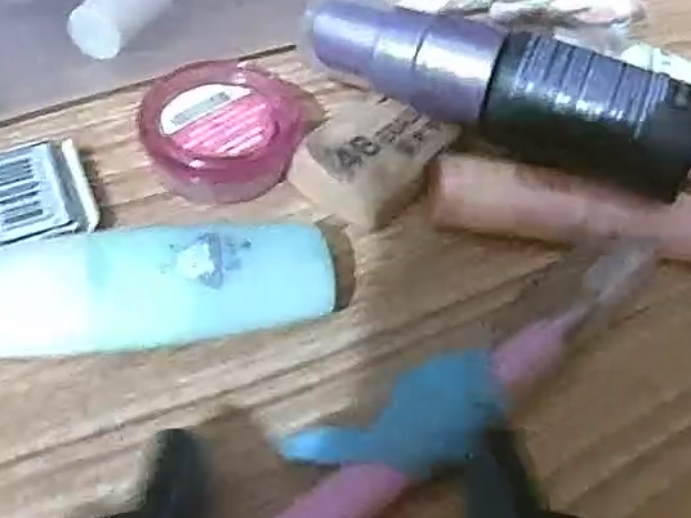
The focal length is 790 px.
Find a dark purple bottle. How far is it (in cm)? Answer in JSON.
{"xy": [547, 76], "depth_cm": 15.2}
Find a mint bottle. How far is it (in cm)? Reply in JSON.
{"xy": [148, 304], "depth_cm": 13.6}
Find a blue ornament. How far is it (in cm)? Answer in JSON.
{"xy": [436, 415], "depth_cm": 13.1}
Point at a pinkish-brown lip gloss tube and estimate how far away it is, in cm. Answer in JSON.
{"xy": [547, 208], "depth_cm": 16.0}
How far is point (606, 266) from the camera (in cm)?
15.9
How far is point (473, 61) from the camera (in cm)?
15.7
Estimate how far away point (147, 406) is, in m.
0.137
